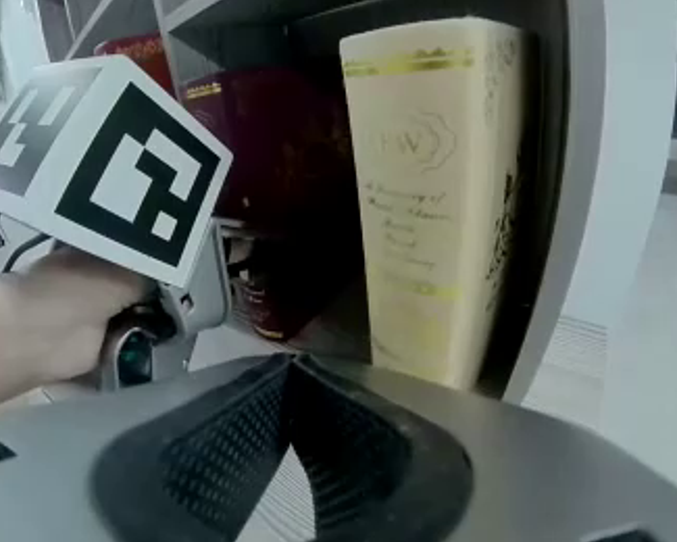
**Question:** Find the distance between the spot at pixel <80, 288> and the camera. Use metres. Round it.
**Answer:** 0.10 metres.

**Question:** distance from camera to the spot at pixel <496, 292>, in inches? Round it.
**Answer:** 6 inches.

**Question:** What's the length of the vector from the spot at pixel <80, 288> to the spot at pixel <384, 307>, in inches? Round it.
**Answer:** 5 inches.

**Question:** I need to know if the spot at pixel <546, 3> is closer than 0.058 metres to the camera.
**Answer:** No.

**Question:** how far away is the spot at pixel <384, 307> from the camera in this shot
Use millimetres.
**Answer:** 140 millimetres.

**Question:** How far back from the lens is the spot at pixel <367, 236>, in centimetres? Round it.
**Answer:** 12 centimetres.

